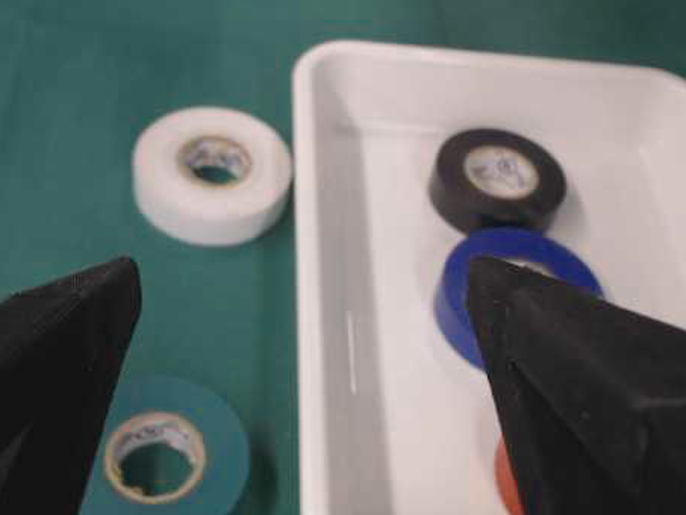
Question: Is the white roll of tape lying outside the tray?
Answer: Yes, the white roll is on the green surface beside the tray.

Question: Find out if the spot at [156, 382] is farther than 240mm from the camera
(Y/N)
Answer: Y

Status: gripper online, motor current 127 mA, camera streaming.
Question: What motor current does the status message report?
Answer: The status message reports a motor current of 127 mA.

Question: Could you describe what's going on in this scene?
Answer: A robot's or hand-held gripper's two dark fingers reach in over a green surface with a white tray on it. Black, blue and partly hidden orange-red rolls sit in the tray, while a white roll of tape and a teal one lie outside it. The picture is a little blurry.

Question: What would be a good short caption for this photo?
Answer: Colorful tape rolls around a white tray

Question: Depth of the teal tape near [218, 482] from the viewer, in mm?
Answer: approximately 363mm

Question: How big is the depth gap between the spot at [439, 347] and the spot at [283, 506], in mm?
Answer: approximately 60mm

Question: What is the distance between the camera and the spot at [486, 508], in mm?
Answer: approximately 391mm

